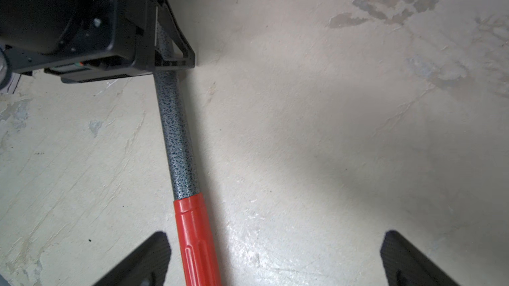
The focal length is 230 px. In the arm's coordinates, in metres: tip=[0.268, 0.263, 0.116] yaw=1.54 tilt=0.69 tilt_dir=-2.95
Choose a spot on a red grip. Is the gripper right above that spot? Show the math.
Red grip: pixel (197, 250)
Spot straight below the gripper: (297, 207)
Error right in the picture ~ -0.082 m
Error up in the picture ~ -0.033 m
Picture right, in the arm's axes = (cos(yaw), sin(yaw)) = (cos(1.54), sin(1.54)) = (0.031, 1.000)
Picture up, in the arm's axes = (-sin(yaw), cos(yaw)) = (-1.000, 0.031)
Move = error right * picture right + error up * picture up = -0.082 * (0.031, 1.000) + (-0.033) * (-1.000, 0.031) = (0.030, -0.083) m
New position = tip + move = (0.268, 0.263) + (0.030, -0.083) = (0.298, 0.180) m
Distance to move = sqrt(0.030**2 + (-0.083)**2) = 0.088 m
Lined up (within 0.02 m)? 0.088 >= 0.02, so no
